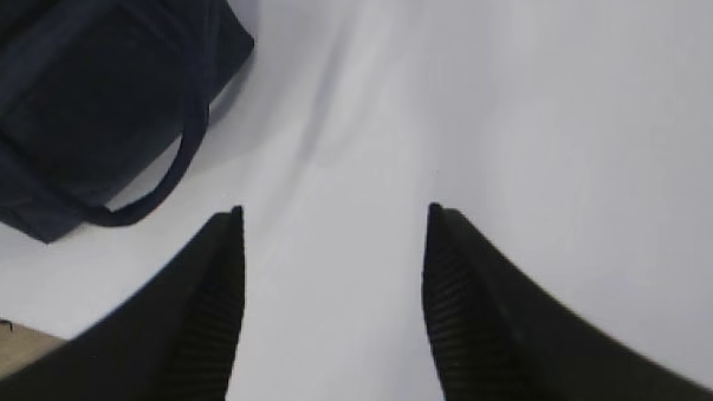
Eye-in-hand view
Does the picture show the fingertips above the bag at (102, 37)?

no

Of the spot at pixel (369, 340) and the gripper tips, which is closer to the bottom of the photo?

the spot at pixel (369, 340)

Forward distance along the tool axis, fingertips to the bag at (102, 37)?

231 millimetres

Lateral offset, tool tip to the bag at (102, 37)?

128 millimetres left

